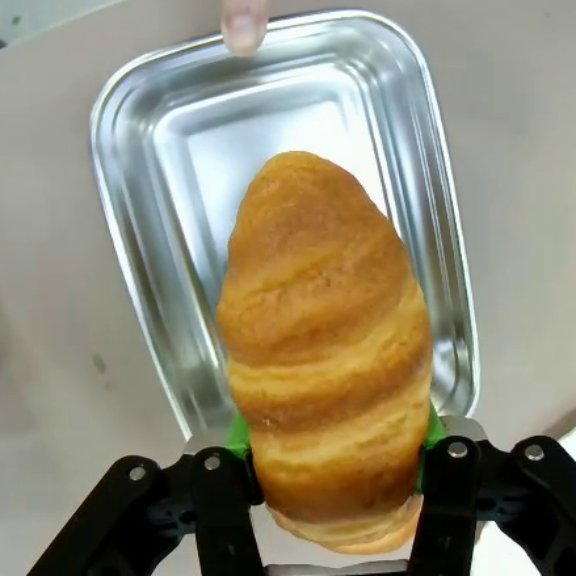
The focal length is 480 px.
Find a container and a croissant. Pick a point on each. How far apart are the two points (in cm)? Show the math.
Container: pixel (189, 120), depth ≈ 20.6 cm
Croissant: pixel (323, 320), depth ≈ 9.9 cm
Offset in the image plane ≈ 9.6 cm
Depth offset = 20.6 - 9.9 = 10.7 cm
Straight-line distance = sqrt(offset in the image plane^2 + depth offset^2) = sqrt(9.6^2 + 10.7^2) = 14.4 cm
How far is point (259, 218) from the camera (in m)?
0.10
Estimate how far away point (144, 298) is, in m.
0.18
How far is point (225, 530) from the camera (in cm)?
8.3
